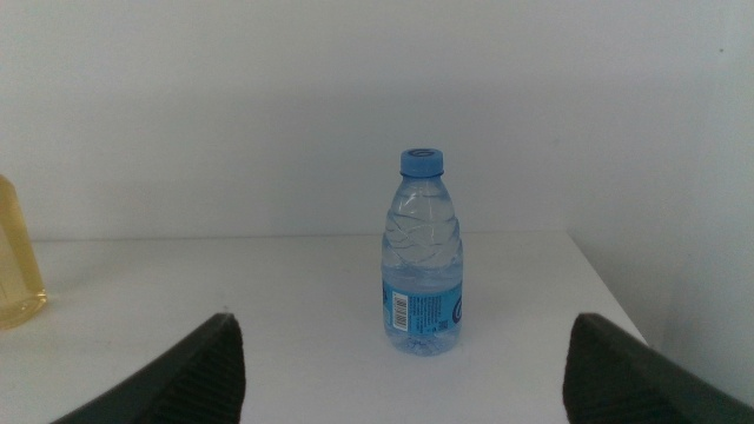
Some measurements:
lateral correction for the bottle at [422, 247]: right
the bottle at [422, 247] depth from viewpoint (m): 0.393
